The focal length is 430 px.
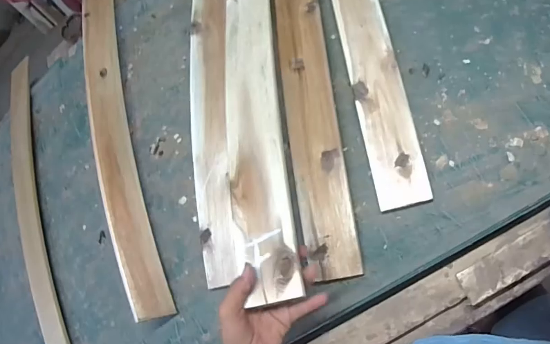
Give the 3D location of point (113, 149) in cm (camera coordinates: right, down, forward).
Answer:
(-27.7, -4.8, 69.3)

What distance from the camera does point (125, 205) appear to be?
66.8cm

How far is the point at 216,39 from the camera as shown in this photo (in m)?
0.72

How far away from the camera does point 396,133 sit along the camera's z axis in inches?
22.03

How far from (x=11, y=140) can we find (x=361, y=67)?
2.763ft

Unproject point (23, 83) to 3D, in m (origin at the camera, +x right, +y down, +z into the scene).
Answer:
(-0.635, -0.247, 0.915)

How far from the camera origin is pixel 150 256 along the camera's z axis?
655 millimetres

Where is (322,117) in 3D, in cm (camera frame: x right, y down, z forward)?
(6.3, -7.6, 59.5)

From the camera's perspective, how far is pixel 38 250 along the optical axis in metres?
0.77

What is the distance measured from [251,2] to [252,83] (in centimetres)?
17.4

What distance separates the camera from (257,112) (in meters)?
0.54

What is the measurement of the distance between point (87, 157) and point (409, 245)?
65.7cm

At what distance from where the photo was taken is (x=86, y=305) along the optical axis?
0.74 m

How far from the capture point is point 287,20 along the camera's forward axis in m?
0.67

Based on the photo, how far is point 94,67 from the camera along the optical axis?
2.462ft

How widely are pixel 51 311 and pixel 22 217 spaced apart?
222 mm
